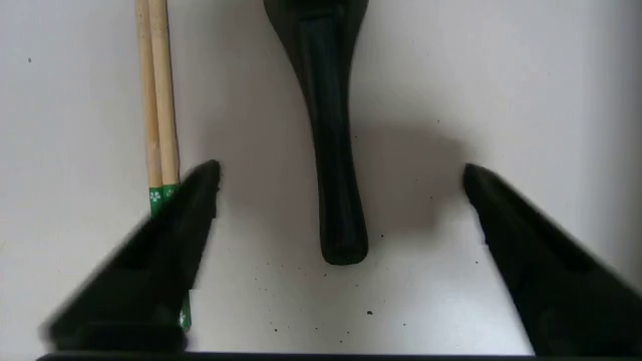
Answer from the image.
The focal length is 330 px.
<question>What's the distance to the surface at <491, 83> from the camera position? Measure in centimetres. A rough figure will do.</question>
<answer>15 cm</answer>
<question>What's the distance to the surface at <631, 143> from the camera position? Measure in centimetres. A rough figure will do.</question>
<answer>15 cm</answer>
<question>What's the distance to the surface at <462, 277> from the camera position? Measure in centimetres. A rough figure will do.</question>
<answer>16 cm</answer>
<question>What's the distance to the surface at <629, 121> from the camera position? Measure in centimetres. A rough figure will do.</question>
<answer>15 cm</answer>
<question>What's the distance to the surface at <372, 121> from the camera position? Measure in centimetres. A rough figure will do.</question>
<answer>16 cm</answer>
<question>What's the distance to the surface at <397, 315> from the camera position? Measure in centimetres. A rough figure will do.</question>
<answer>17 cm</answer>
